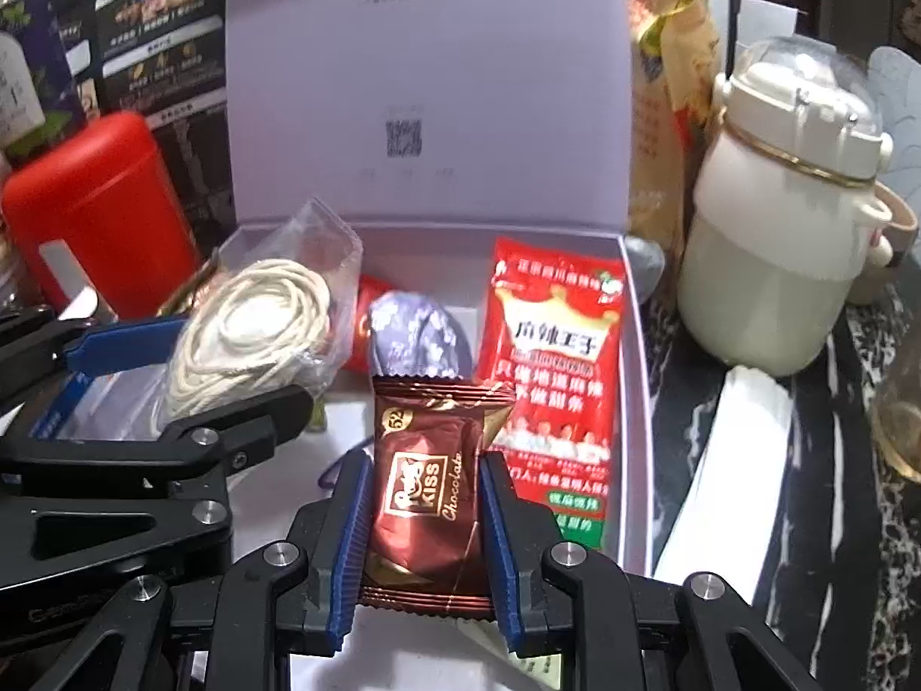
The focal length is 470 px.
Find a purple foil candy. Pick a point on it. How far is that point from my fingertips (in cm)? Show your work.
Where the fingertips would meet: pixel (429, 469), depth ≈ 12.9 cm
Purple foil candy: pixel (412, 332), depth ≈ 18.7 cm
Ahead = object depth - fingertip depth = 18.7 - 12.9 = 5.8 cm
Right of the fingertips ≈ -0.6 cm
Down from the fingertips ≈ -4.0 cm
Total distance = sqrt(ahead^2 + right^2 + down^2) = sqrt(5.8^2 + (-0.6)^2 + (-4.0)^2) = 7.1 cm
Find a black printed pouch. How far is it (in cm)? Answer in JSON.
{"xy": [155, 29], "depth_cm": 20.7}
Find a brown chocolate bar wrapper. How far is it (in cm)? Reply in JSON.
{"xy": [427, 491], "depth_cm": 11.4}
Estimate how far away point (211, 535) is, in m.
0.081
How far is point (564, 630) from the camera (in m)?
0.061
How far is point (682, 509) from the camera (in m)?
0.152
